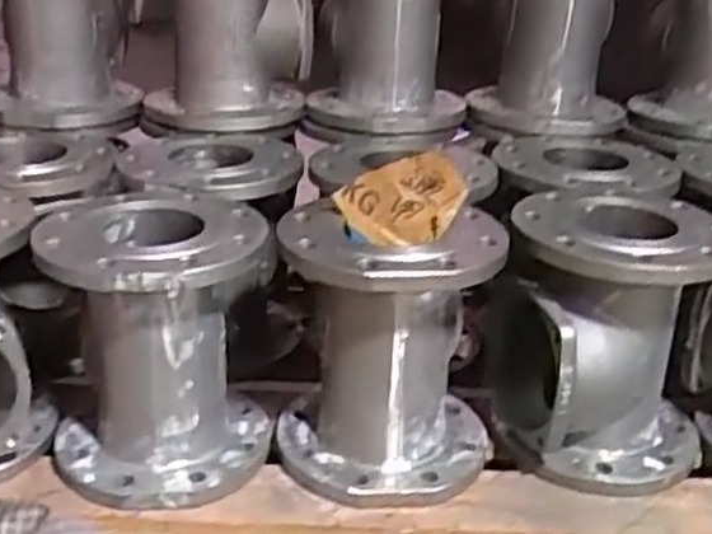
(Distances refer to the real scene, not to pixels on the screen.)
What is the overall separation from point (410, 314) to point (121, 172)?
38.2cm

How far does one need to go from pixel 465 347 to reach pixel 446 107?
298 millimetres

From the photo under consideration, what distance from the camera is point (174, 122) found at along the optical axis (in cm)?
114.7

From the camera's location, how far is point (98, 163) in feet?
3.381

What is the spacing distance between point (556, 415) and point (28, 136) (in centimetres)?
67.4

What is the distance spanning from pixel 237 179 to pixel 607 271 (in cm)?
39.0

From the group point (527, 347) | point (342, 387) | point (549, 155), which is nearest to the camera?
point (342, 387)

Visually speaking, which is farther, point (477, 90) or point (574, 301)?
point (477, 90)

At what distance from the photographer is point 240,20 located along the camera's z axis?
3.963 ft

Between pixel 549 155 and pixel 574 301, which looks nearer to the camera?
pixel 574 301

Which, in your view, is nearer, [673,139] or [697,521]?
[697,521]

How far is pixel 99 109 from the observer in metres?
1.171

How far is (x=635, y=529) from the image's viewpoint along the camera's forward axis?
86.5 centimetres

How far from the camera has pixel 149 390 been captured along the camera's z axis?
90.4cm

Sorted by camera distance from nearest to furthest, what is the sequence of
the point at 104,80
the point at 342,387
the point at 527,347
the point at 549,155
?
the point at 342,387 < the point at 527,347 < the point at 549,155 < the point at 104,80

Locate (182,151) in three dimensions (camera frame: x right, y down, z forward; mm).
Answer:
(-204, -135, 1096)

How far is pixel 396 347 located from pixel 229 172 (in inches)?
11.17

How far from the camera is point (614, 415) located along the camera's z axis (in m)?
0.917

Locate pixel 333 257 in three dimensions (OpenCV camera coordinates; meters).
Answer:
(-0.019, -0.008, 0.800)

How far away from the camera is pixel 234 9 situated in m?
1.187

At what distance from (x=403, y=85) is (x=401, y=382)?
45.0 centimetres

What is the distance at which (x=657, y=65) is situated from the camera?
124.5 centimetres

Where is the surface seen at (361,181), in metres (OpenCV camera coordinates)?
(0.005, -0.080, 0.880)
